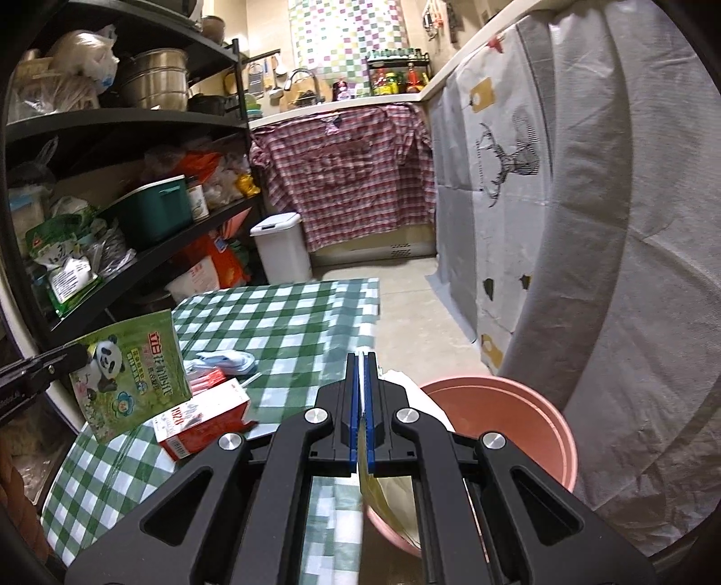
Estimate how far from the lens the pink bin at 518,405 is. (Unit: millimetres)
306 millimetres
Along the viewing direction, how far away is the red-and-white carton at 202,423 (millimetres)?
232 millimetres
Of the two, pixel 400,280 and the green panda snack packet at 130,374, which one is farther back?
Pixel 400,280
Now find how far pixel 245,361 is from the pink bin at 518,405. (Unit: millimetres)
379 millimetres
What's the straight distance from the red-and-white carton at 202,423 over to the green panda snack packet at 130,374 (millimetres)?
97 millimetres
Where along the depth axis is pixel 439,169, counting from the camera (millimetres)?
979 millimetres
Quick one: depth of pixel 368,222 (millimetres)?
1262 millimetres
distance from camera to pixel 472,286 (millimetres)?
759 millimetres
